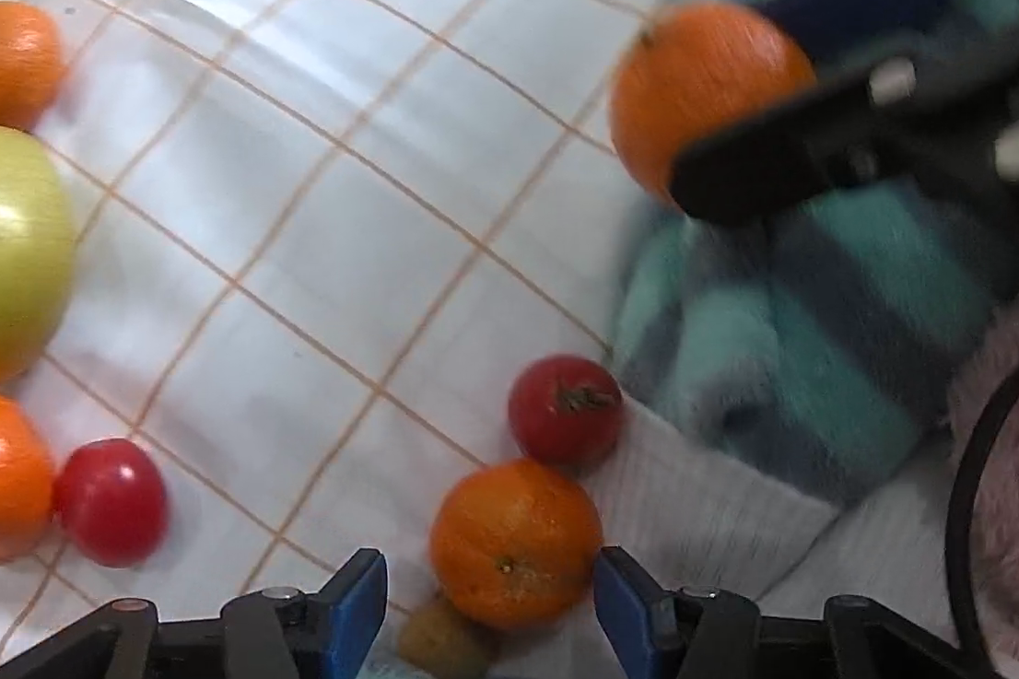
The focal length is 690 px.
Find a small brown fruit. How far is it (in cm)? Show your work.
Pixel: (445, 651)
Edge pixels: (409, 617), (481, 678)
Apparent span = √((481 - 409)² + (678 - 617)²) = 94 px
True span ≈ 2.5 cm
Depth = focal length · true span / apparent span = 690 · 2.5 / 94 = 18.4 cm
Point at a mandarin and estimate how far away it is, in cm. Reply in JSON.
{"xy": [517, 542], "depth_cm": 15.9}
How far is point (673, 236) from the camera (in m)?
0.173
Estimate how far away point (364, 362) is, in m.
0.181
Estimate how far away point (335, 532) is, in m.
0.178
